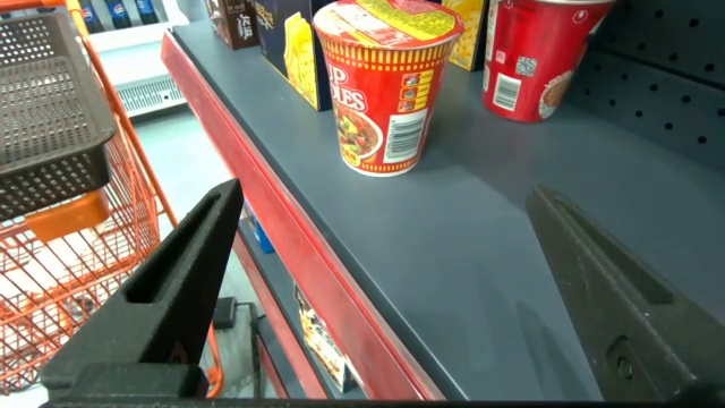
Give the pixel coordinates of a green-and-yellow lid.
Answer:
(391, 18)

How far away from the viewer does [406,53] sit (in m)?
0.22

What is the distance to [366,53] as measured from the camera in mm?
222
